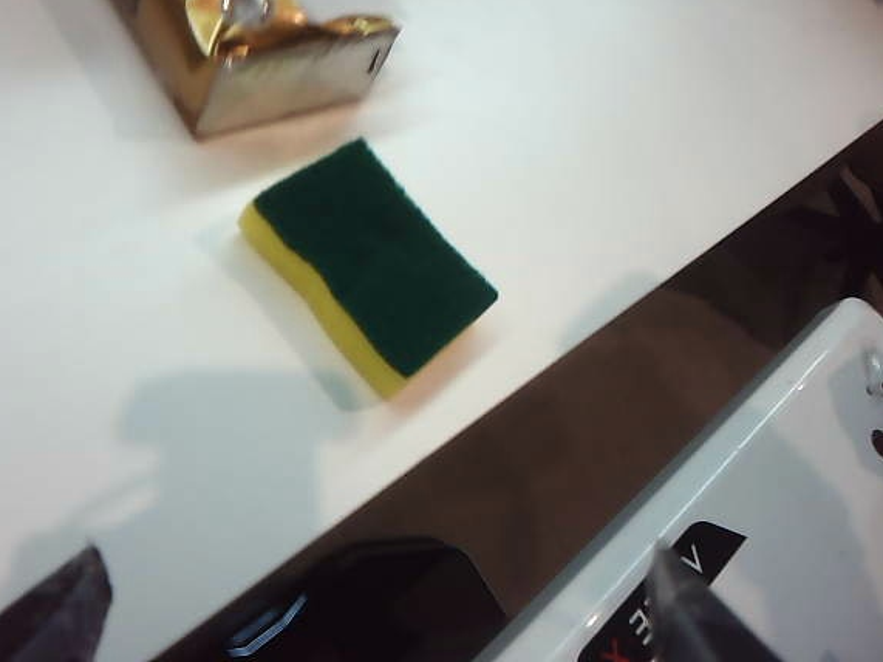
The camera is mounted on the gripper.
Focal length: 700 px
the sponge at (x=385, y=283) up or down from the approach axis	down
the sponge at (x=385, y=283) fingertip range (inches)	8.6
